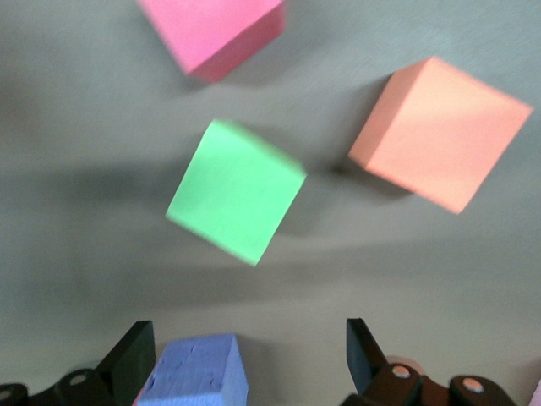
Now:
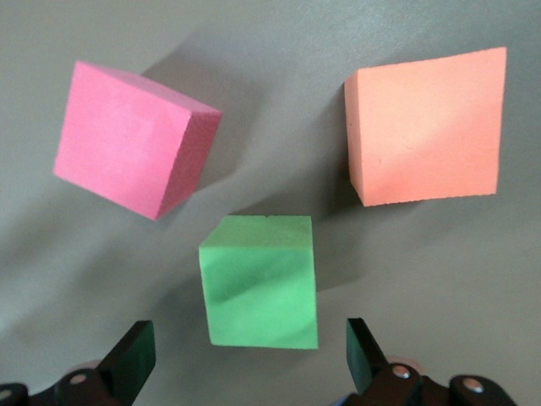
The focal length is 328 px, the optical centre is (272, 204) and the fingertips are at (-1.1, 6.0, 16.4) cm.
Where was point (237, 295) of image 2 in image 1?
[217, 185]
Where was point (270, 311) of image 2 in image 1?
[236, 213]
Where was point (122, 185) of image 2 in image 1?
[177, 22]
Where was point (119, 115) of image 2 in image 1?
out of view
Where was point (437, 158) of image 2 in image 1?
[440, 161]
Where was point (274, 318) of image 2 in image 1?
[234, 221]
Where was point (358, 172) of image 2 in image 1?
[374, 141]
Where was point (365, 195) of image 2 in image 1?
[372, 159]
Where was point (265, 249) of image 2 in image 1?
[267, 161]
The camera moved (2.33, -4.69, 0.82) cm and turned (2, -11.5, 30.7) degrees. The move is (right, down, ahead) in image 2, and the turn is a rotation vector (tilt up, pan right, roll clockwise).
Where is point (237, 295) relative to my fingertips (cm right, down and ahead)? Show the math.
In image 1: (217, 185)
Lens distortion: small
Corrected for the turn = (217, 185) rotated by (-2, 11.5, -30.7) degrees = (281, 209)
Parallax in y = 209 - 295 = -86 px
Pixels from centre = 209 - 204 = 5 px
Depth = (focal length × move down - pixels from centre × move ahead) / parallax = (328 × (-4.69) - 5 × 0.82) / (-86) = (-1538.32 - 4.1) / (-86) = -1542.42 / (-86) = 17.9 cm
Right of the camera = (x - centre x) × depth / focal length = (237 - 272) × 17.9 / 328 = -1.9 cm
Down from the camera = (y - centre y) × depth / focal length = (295 - 204) × 17.9 / 328 = 5.0 cm
From the fingertips = (right, down, depth) - fingertips = (-1.9, 5.0, 17.9) - (-1.1, 6.0, 16.4) = (-0.8, -1.0, 1.5) cm
Between the fingers? no
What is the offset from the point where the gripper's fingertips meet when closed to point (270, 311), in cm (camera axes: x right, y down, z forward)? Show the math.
In image 1: (236, 213)
Lens distortion: small
Corrected for the turn = (236, 213) rotated by (-2, 11.5, -30.7) degrees = (312, 224)
Parallax in y = 224 - 311 = -87 px
Pixels from centre = 224 - 204 = 20 px
Depth = (focal length × move down - pixels from centre × move ahead) / parallax = (328 × (-4.69) - 20 × 0.82) / (-87) = (-1538.32 - 16.4) / (-87) = -1554.72 / (-87) = 17.9 cm
Right of the camera = (x - centre x) × depth / focal length = (270 - 272) × 17.9 / 328 = -0.1 cm
Down from the camera = (y - centre y) × depth / focal length = (311 - 204) × 17.9 / 328 = 5.8 cm
From the fingertips = (right, down, depth) - fingertips = (-0.1, 5.8, 17.9) - (-1.1, 6.0, 16.4) = (1.0, -0.2, 1.5) cm
Between the fingers? no
